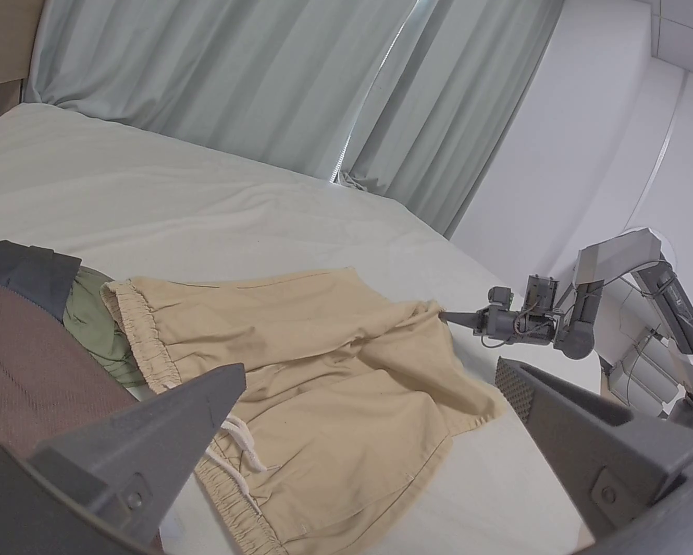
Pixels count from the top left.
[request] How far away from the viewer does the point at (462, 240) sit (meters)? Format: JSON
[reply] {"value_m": 2.215}
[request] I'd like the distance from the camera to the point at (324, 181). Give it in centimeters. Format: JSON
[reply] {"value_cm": 132.1}
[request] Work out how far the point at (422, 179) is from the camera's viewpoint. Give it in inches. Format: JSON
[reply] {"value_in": 69.3}
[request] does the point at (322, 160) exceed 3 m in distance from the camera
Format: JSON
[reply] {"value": false}
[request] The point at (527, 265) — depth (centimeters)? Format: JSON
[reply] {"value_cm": 193.1}
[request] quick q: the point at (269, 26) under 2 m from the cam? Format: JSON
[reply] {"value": true}
